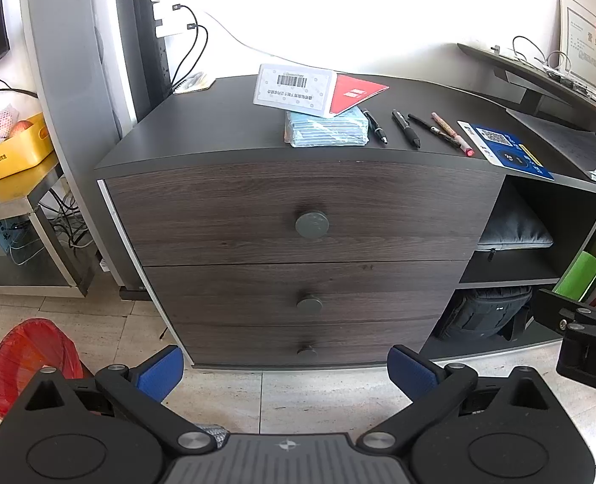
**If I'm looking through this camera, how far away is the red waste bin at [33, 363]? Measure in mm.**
556 mm

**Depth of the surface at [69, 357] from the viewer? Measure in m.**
0.499 m

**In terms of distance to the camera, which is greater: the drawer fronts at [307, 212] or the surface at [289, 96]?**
the drawer fronts at [307, 212]

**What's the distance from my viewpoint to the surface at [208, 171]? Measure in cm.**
37.4 cm

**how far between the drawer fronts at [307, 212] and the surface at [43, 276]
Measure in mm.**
880 mm

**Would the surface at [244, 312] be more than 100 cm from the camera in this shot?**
no

